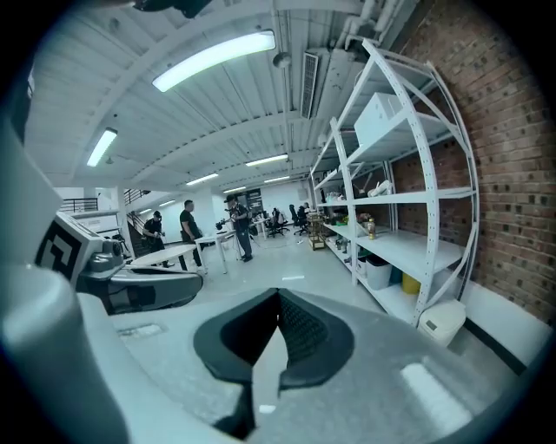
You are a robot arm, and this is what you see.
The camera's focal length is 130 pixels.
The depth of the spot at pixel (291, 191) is 494.4 centimeters.
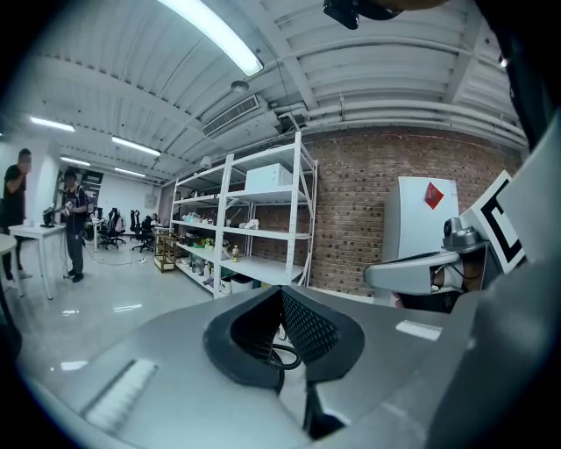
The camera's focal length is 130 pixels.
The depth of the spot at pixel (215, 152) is 290.6 centimeters.
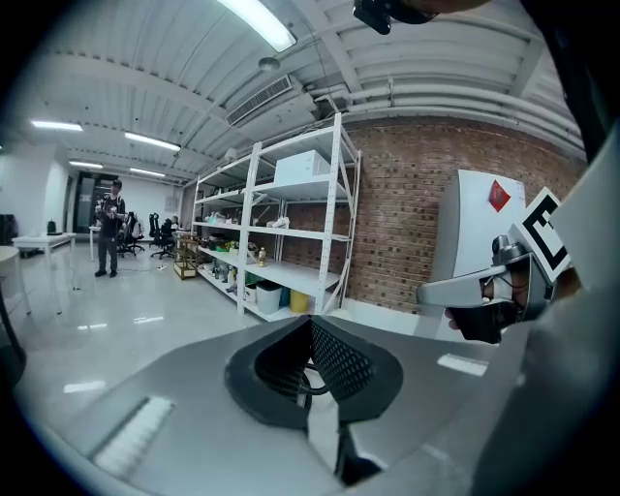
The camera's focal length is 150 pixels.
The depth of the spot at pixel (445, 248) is 83.0 centimeters.
